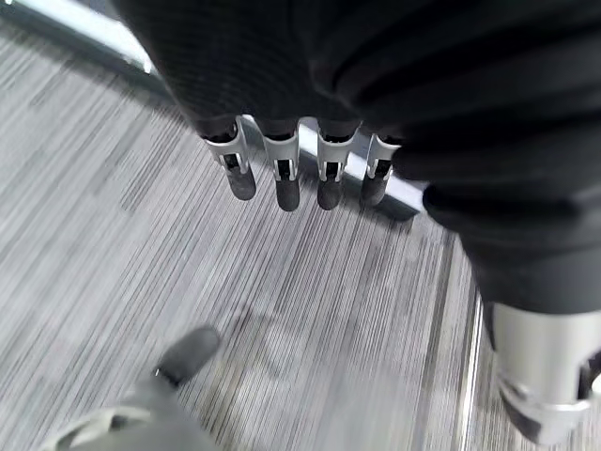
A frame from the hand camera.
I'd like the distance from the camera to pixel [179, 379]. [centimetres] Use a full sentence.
The distance from the camera to pixel [179, 379] is 50.3cm.
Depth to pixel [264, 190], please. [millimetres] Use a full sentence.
Along the camera's viewing axis, pixel [264, 190] is 614mm out.
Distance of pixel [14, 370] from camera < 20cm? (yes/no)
No.
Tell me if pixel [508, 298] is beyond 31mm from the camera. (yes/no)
Yes.
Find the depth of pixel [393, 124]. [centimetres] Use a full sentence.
The depth of pixel [393, 124] is 6.4cm.
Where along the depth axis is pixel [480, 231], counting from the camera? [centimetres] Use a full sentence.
The z-distance from the camera to pixel [480, 231] is 6.4cm.
